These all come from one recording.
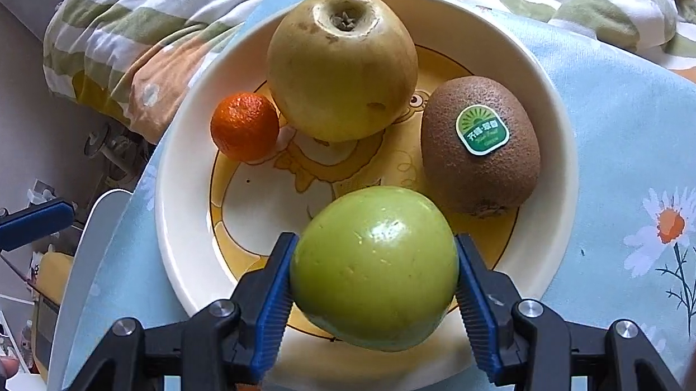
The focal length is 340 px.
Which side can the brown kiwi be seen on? right
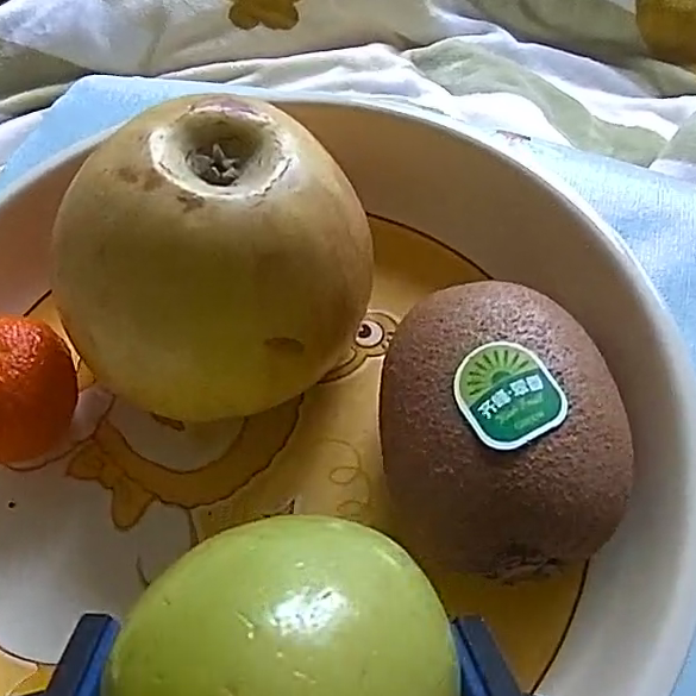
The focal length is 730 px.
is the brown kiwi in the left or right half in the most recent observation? right
